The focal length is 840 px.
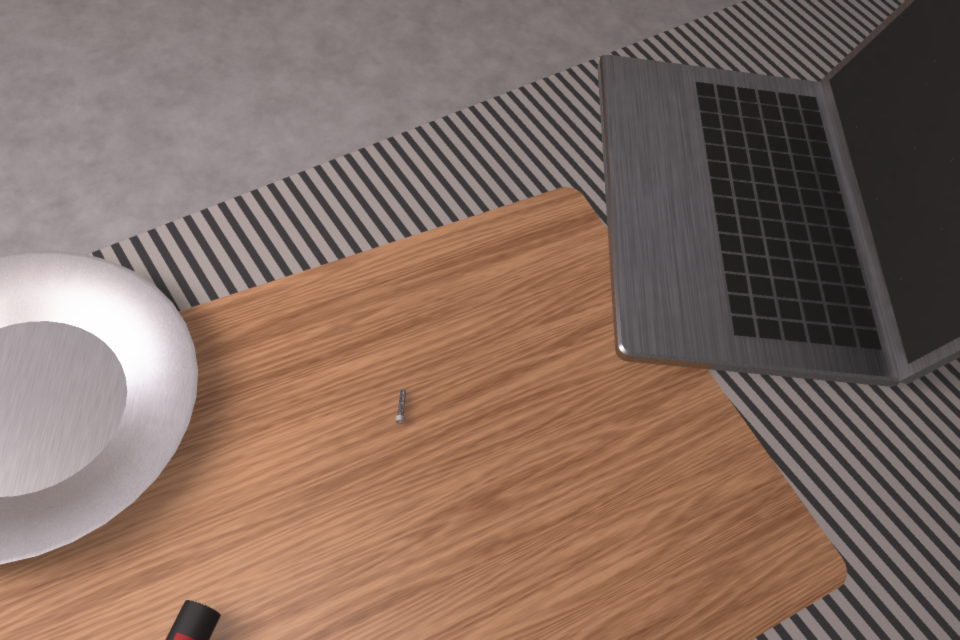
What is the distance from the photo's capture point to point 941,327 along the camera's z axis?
58.0 cm

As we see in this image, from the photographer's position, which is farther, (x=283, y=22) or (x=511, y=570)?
(x=283, y=22)

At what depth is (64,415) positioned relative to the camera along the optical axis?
1.687ft

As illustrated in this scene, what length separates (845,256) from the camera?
0.656m

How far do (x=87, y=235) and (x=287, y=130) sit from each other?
43.3cm

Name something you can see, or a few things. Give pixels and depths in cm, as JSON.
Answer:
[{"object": "laptop", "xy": [790, 209], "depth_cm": 67.5}]

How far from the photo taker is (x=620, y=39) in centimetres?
197.7

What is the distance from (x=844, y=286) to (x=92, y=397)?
536 millimetres

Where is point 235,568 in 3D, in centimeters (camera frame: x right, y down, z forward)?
(-14.0, 14.3, 48.3)

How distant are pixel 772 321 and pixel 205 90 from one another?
56.23 inches

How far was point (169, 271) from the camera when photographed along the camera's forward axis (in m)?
0.584

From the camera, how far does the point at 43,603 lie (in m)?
0.460

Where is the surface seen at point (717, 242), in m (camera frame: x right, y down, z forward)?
(0.183, -0.060, 0.647)

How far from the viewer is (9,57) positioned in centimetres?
169.6

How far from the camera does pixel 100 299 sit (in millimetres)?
551

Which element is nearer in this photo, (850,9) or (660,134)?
(660,134)

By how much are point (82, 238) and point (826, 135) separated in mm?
1259

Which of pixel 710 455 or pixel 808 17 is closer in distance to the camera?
pixel 710 455
